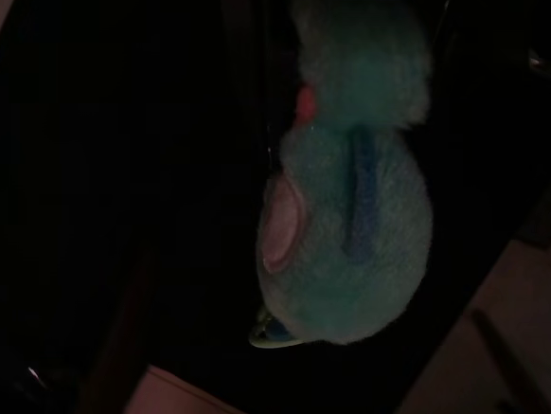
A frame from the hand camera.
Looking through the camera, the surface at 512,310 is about 806 millimetres away.
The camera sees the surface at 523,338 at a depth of 820 millimetres.
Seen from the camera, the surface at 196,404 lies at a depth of 835 millimetres.
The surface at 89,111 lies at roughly 691 millimetres from the camera.
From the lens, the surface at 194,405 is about 834 millimetres away.
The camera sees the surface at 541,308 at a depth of 808 millimetres.
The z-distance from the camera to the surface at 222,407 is 830 millimetres.
